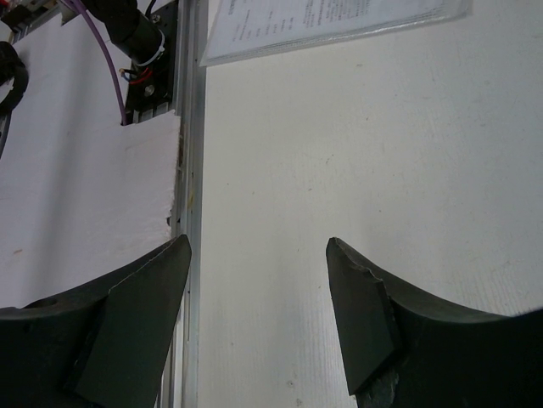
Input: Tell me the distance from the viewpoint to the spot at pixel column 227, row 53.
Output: Approx. 45.4 cm
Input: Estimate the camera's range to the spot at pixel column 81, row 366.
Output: Approx. 6.7 cm
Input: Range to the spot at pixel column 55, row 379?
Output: Approx. 6.2 cm
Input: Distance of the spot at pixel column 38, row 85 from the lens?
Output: Approx. 71.5 cm
